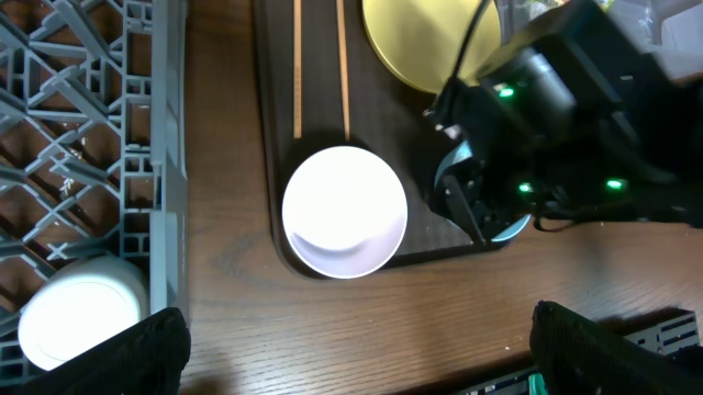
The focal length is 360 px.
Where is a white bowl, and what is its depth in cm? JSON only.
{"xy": [345, 204], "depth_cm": 36.5}
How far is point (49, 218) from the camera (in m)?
0.274
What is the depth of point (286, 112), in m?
0.359
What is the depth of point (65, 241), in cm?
28.5
